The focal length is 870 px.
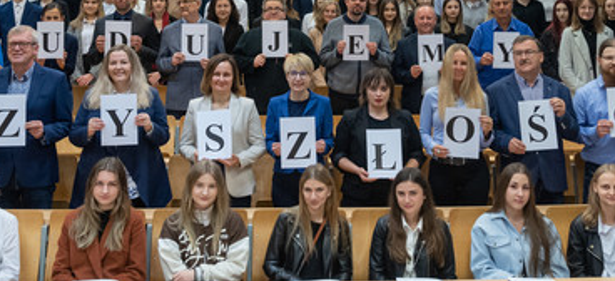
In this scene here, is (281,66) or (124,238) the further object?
(281,66)

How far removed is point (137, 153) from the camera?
15.0 ft

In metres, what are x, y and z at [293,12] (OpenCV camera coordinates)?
(-0.13, -1.16, 7.86)

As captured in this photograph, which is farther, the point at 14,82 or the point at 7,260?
the point at 14,82

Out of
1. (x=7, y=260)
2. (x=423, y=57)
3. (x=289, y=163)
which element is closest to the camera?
(x=7, y=260)

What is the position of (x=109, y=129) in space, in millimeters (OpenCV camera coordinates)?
(-1001, -56, 4398)

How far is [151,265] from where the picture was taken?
3958 mm

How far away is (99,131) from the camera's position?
4527mm

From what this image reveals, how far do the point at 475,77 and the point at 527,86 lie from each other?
0.96ft

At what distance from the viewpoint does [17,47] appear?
4562 mm

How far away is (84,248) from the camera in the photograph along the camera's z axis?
368 cm

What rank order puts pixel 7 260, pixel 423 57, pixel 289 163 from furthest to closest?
1. pixel 423 57
2. pixel 289 163
3. pixel 7 260

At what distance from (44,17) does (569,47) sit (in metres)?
3.92

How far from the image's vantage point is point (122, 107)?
4397 mm

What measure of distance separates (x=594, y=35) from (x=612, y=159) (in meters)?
2.43

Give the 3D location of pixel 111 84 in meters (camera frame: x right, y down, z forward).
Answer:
(-1.05, -0.30, 4.63)

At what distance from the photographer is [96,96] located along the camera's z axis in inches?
180

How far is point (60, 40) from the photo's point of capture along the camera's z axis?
622cm

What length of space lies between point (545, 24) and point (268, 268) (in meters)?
5.73

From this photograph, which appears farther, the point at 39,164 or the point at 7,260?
the point at 39,164

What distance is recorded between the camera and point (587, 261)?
3758mm

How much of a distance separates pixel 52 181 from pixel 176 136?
1506 millimetres

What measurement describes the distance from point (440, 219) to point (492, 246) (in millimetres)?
250
